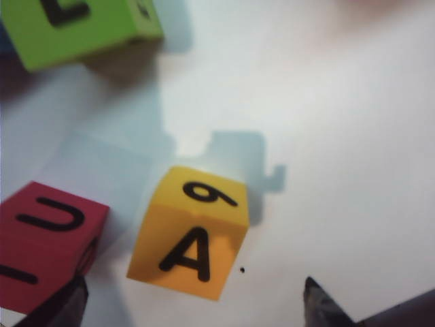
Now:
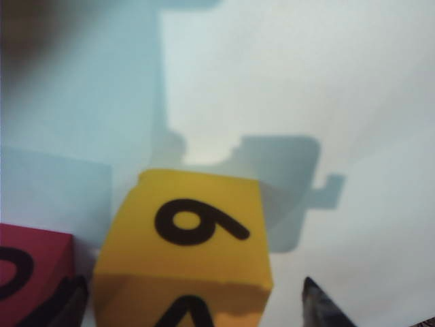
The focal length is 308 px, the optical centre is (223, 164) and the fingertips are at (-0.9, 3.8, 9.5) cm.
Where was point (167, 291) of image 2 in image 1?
[188, 222]
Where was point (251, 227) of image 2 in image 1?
[238, 202]
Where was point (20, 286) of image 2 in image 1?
[76, 227]
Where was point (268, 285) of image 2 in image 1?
[246, 224]
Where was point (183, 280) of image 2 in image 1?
[198, 216]
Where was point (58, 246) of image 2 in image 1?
[99, 211]
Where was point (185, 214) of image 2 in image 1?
[200, 188]
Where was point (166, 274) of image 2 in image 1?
[190, 211]
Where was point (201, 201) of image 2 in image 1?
[209, 185]
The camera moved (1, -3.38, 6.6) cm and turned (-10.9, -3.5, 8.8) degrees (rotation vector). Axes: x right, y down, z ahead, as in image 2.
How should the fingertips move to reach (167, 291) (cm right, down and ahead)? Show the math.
In image 1: (188, 222)
Lens distortion: small
With the camera's turn undone = (188, 222) rotated by (10.9, 3.5, -8.8) degrees = (212, 166)
Parallax in y = 166 − 291 = -125 px
Pixels from centre = 166 − 164 = 2 px
Depth = (focal length × move down − pixels from centre × move ahead) / parallax = (308 × (-3.38) − 2 × 6.6) / (-125) = (-1041.04 − 13.2) / (-125) = -1054.24 / (-125) = 8.4 cm
Right of the camera = (x − centre x) × depth / focal length = (167 − 223) × 8.4 / 308 = -1.5 cm
Down from the camera = (y − centre y) × depth / focal length = (291 − 164) × 8.4 / 308 = 3.5 cm
Offset = (right, down, depth) − fingertips = (-1.5, 3.5, 8.4) − (-0.9, 3.8, 9.5) = (-0.6, -0.3, -1.1) cm
Would the fingertips close on that exact spot? yes
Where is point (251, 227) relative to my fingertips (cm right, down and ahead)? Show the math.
In image 1: (238, 202)
Lens distortion: small
With the camera's turn undone = (238, 202) rotated by (10.9, 3.5, -8.8) degrees = (258, 139)
Parallax in y = 139 − 227 = -88 px
Pixels from centre = 139 − 164 = -25 px
Depth = (focal length × move down − pixels from centre × move ahead) / parallax = (308 × (-3.38) − (-25) × 6.6) / (-88) = (-1041.04 − (-165)) / (-88) = -876.04 / (-88) = 10.0 cm
Right of the camera = (x − centre x) × depth / focal length = (251 − 223) × 10.0 / 308 = 0.9 cm
Down from the camera = (y − centre y) × depth / focal length = (227 − 164) × 10.0 / 308 = 2.0 cm
Offset = (right, down, depth) − fingertips = (0.9, 2.0, 10.0) − (-0.9, 3.8, 9.5) = (1.8, -1.8, 0.5) cm
Would the fingertips close on that exact spot? maybe
